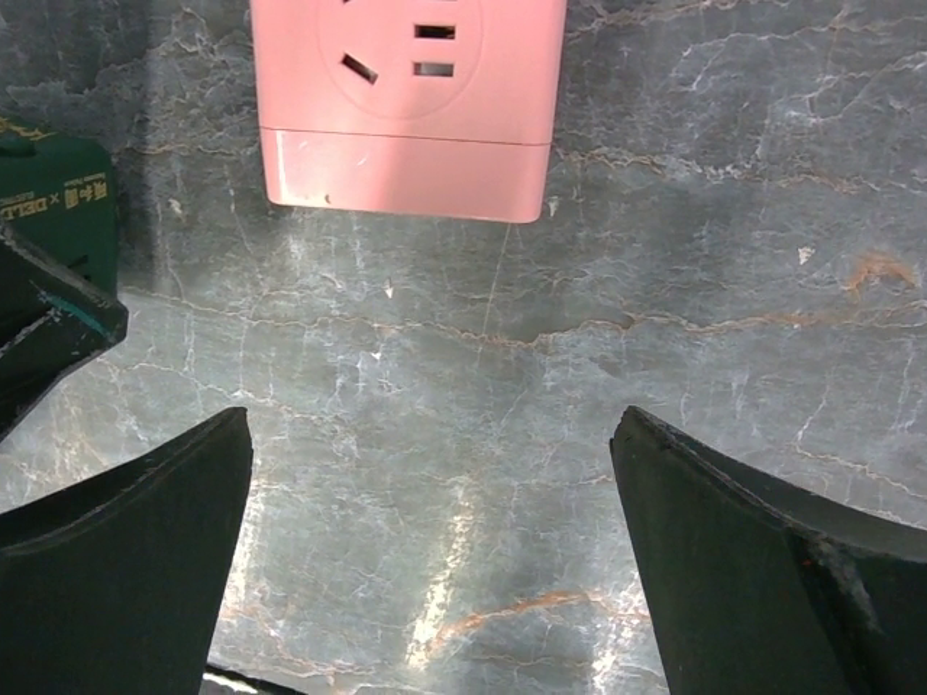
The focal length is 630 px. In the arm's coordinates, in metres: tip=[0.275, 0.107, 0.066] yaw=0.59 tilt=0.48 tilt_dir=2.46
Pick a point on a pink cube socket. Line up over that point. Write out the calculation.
Pink cube socket: pixel (404, 83)
Where the gripper would land: (461, 324)
Gap right in the picture ≈ -0.005 m
Gap up in the picture ≈ 0.073 m
Picture right, in the arm's axes = (cos(yaw), sin(yaw)) = (cos(0.59), sin(0.59)) = (0.831, 0.556)
Picture up, in the arm's axes = (-sin(yaw), cos(yaw)) = (-0.556, 0.831)
Move = gap right * picture right + gap up * picture up = -0.005 * (0.831, 0.556) + 0.073 * (-0.556, 0.831) = (-0.045, 0.058) m
Goal = tip + move = (0.275, 0.107) + (-0.045, 0.058) = (0.230, 0.165) m
Distance to move = sqrt((-0.045)^2 + 0.058^2) = 0.073 m
Lined up before moving (within 0.02 m)? 0.073 >= 0.02, so no
